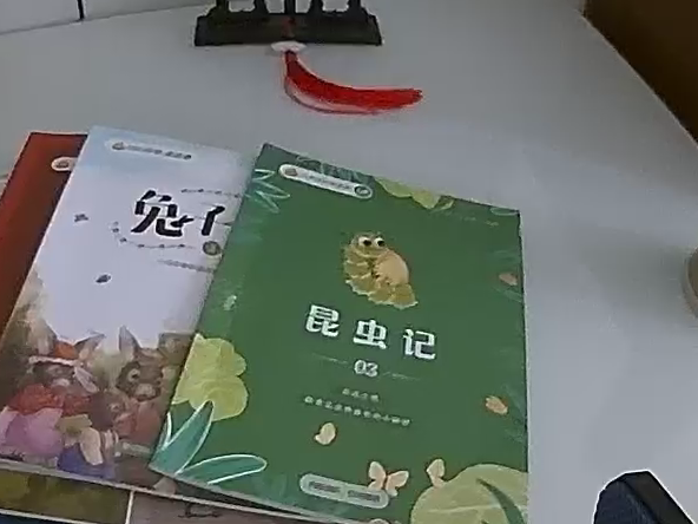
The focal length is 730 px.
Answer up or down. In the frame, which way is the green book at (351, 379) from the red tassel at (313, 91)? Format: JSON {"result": "down"}
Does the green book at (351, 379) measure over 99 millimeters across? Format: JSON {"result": true}
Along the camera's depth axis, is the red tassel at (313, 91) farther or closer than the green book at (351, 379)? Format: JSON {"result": "farther"}
